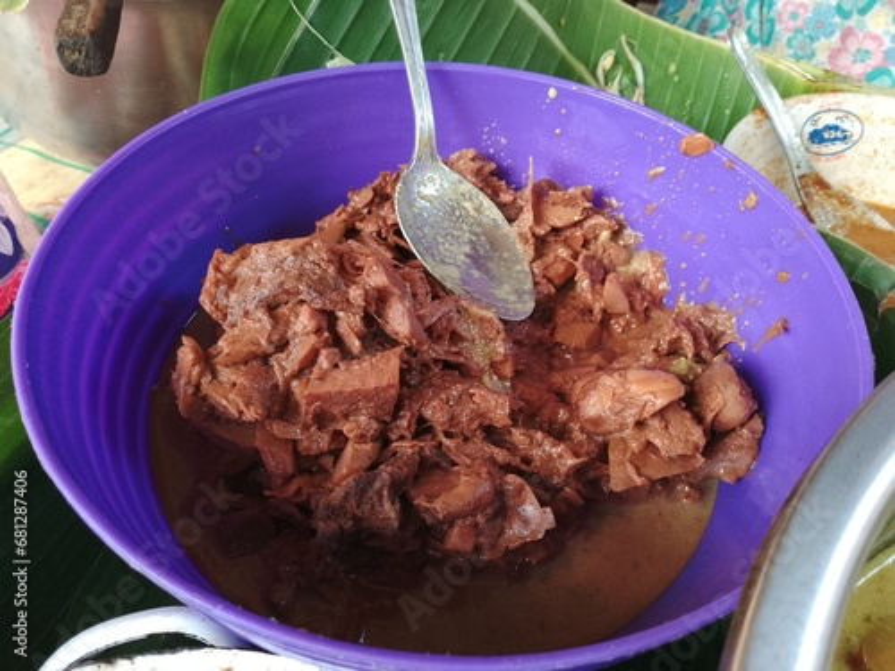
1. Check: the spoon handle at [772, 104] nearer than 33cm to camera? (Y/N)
N
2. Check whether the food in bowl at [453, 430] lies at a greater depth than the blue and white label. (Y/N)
N
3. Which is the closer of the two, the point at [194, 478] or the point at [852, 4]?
point at [194, 478]
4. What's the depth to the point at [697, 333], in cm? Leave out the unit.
47.2
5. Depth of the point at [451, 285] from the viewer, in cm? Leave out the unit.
47.7
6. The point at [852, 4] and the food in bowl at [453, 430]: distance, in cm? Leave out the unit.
43.3
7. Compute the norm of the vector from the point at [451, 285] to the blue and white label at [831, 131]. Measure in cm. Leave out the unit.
20.4
